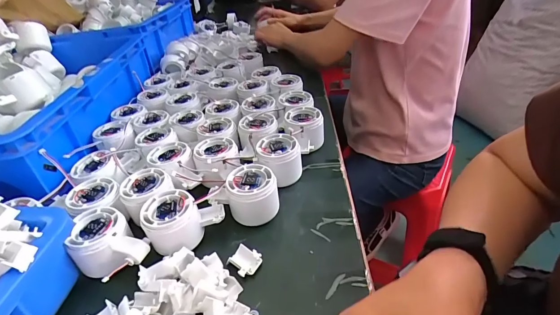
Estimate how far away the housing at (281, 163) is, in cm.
43.1
